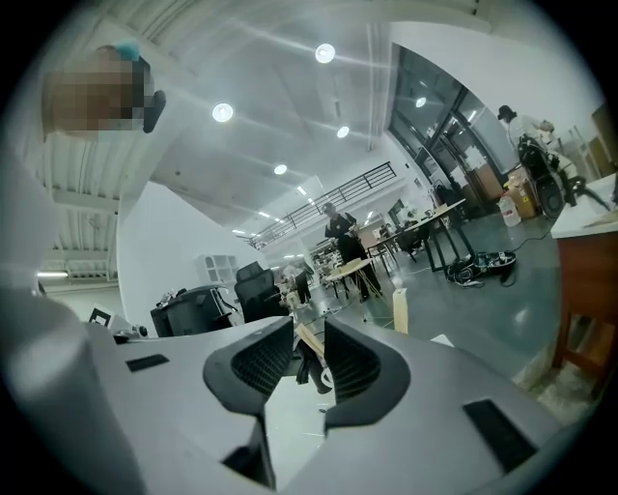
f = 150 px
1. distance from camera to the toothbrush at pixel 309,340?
12.6 inches
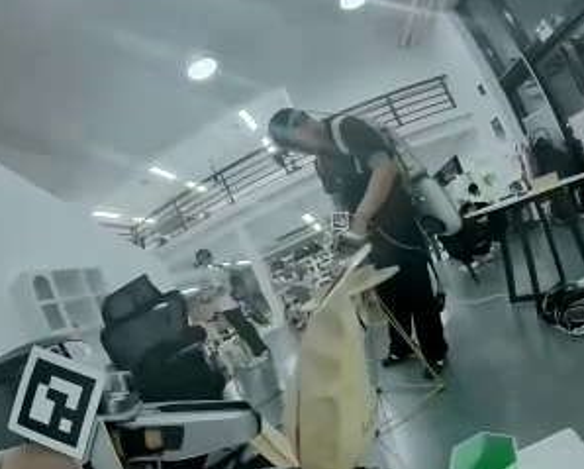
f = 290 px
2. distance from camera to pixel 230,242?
263.7 inches
